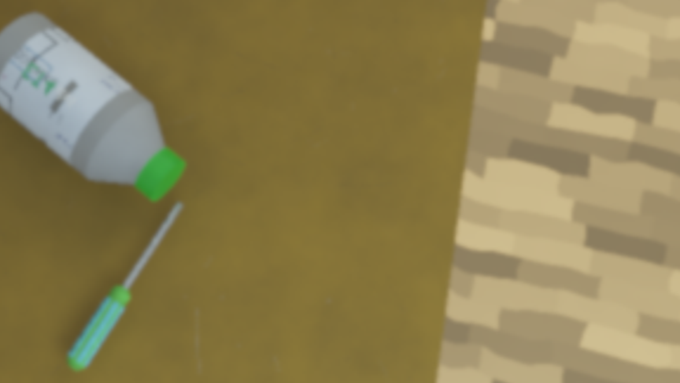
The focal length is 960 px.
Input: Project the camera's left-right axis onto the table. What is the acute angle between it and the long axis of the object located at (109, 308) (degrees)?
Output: 59°
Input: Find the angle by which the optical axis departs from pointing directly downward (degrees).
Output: 14°
